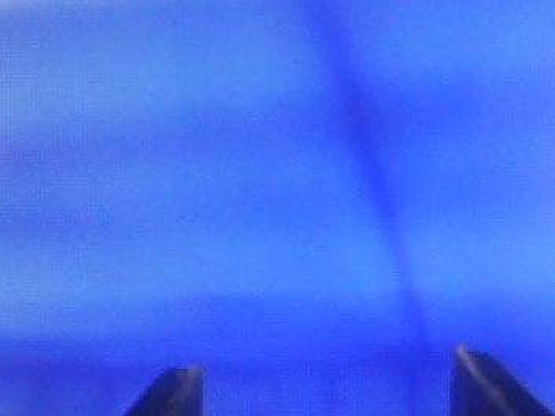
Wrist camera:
point (0, 364) compared to point (137, 399), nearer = point (137, 399)
point (544, 266) depth from viewpoint (cm) = 16.8
point (137, 399) to point (362, 369) dist (cm) = 10.1
camera depth of point (167, 408) (cm) = 11.2
point (0, 364) distance from point (544, 266) (cm) = 14.1
distance from camera to point (235, 349) (cm) = 19.7
